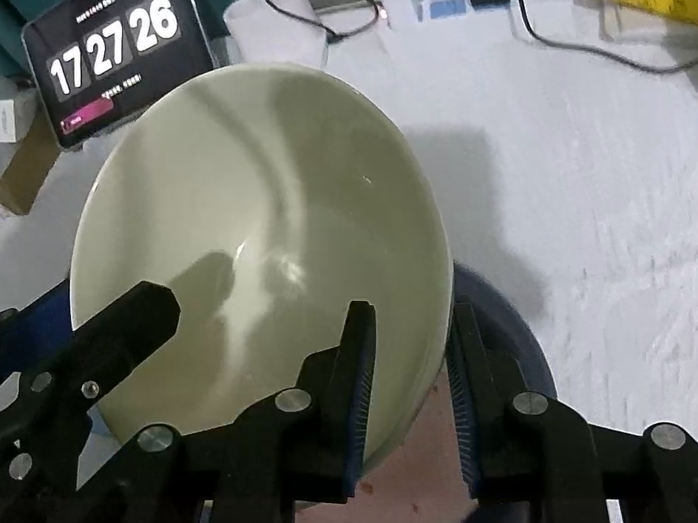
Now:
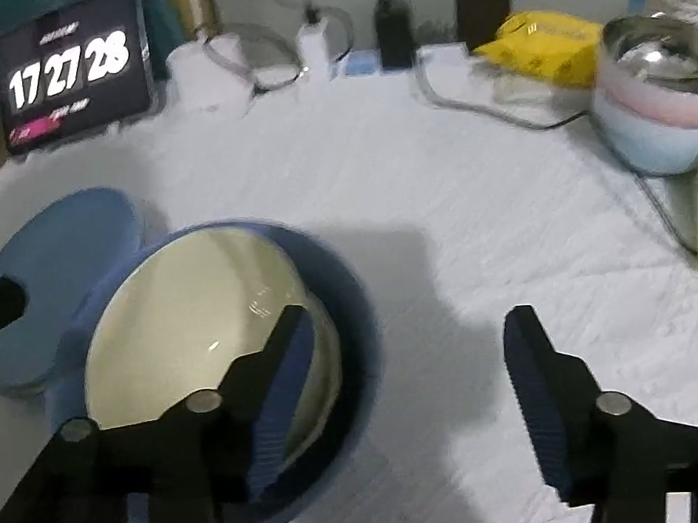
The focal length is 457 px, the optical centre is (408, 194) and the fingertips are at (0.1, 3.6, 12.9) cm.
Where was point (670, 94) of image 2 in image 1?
out of view
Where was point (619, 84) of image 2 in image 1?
out of view
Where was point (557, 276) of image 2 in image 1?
[697, 259]
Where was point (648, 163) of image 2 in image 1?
out of view
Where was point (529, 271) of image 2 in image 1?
[668, 253]
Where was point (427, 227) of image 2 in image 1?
[554, 200]
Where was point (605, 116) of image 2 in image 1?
out of view
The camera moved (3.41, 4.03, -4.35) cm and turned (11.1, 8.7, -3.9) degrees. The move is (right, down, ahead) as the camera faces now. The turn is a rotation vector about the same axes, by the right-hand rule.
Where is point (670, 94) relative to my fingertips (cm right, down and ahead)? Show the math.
Same point in image 1: out of view, so can't triangulate
Estimated depth: about 26.6 cm
Right of the camera: about 17.7 cm
Down from the camera: about -6.8 cm
Offset = (right, down, depth) - fingertips = (17.7, -6.8, 26.6) - (0.1, 3.6, 12.9) = (17.6, -10.4, 13.7) cm
Between the fingers? no
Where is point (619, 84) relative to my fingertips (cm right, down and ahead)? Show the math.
Same point in image 1: out of view, so can't triangulate
Estimated depth: about 29.5 cm
Right of the camera: about 15.1 cm
Down from the camera: about -7.9 cm
Offset = (right, down, depth) - fingertips = (15.1, -7.9, 29.5) - (0.1, 3.6, 12.9) = (15.0, -11.5, 16.6) cm
Between the fingers? no
